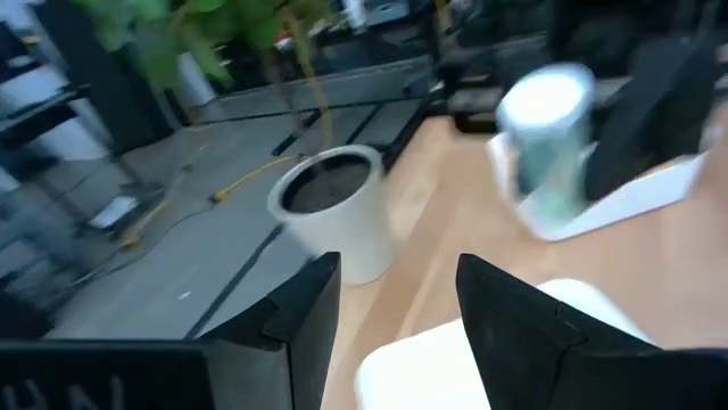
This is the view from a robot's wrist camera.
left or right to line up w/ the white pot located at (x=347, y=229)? left
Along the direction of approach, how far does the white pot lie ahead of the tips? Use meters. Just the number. 0.275
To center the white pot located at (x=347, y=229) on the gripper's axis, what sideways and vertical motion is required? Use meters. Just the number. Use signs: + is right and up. -0.033, -0.103
